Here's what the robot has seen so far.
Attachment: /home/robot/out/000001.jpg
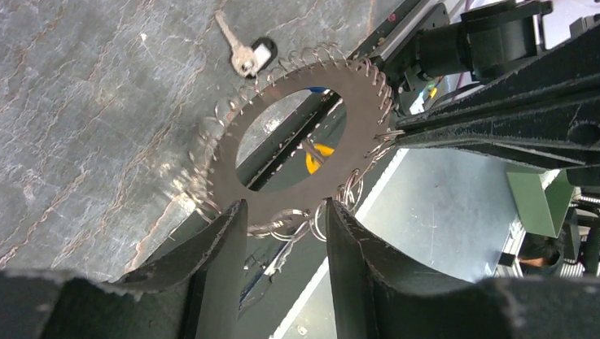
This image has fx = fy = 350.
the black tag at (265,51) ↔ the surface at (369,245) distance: 26.0 cm.
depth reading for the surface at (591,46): 11.6 cm.
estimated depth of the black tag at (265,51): 31.6 cm.
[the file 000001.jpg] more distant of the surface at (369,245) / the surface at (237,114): The surface at (237,114).
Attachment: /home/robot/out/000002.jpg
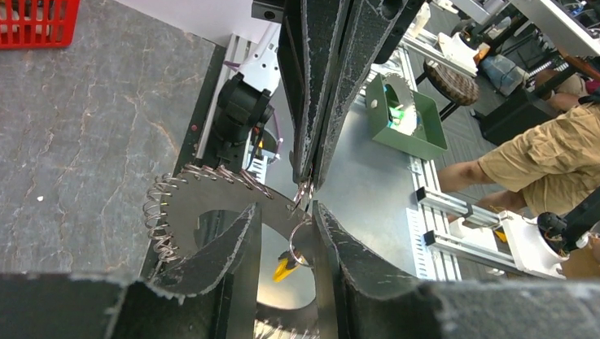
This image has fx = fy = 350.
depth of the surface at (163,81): 65.5 cm.
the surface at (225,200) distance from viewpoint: 17.0 cm.
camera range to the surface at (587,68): 262.8 cm.
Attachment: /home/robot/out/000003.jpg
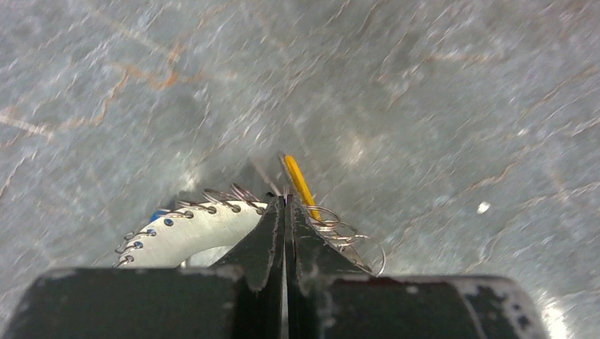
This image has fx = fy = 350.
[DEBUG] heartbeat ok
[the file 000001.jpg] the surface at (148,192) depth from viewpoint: 25.3 cm.
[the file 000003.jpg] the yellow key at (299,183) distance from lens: 21.8 cm.
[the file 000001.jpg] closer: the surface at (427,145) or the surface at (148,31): The surface at (427,145).
